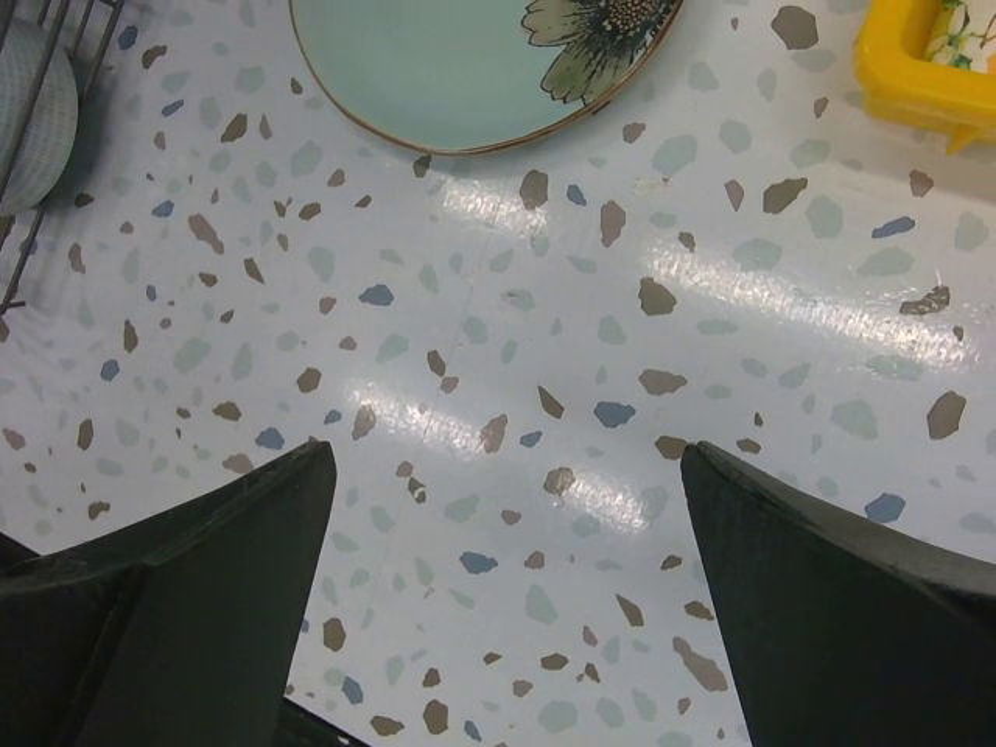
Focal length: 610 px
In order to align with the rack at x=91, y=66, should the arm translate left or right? left
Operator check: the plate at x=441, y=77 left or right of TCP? From what I can see, left.
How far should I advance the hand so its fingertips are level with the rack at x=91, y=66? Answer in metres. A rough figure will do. 0.30 metres or so.
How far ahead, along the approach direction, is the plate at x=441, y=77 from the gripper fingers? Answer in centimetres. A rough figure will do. About 23 centimetres, forward only.
